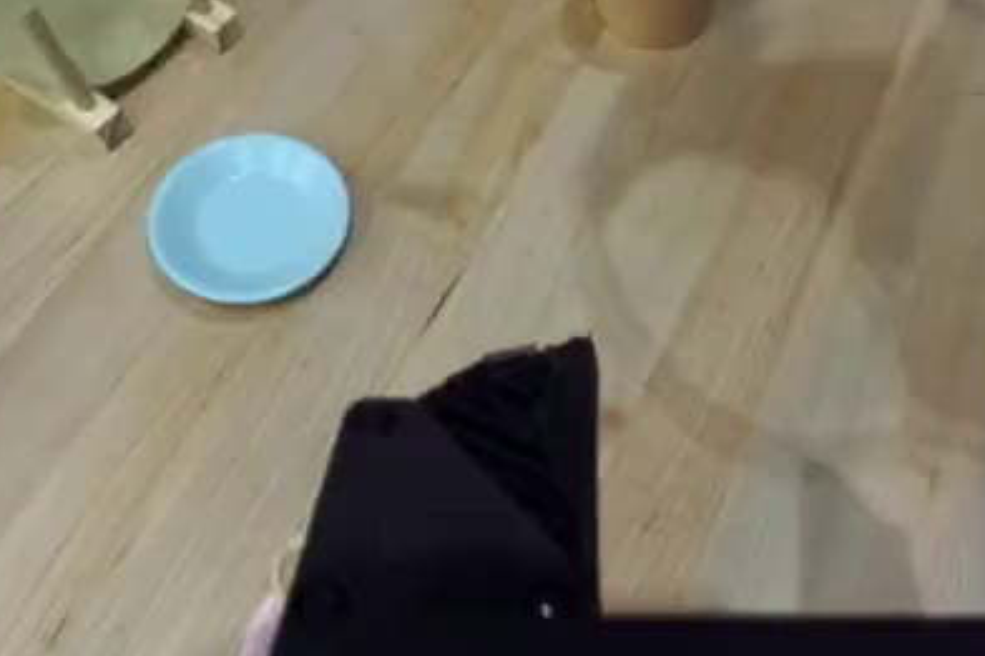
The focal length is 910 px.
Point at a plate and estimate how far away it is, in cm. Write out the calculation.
Position in the image: (247, 224)
Endpoints: (149, 218), (350, 218)
Apparent size = 350 − 149 = 201 px
True size ≈ 7.8 cm
Distance from the camera = focal length × true size ÷ apparent size = 910 × 7.8 ÷ 201 = 35.3 cm
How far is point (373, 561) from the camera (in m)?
0.11
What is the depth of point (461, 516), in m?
0.12
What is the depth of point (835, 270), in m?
0.40
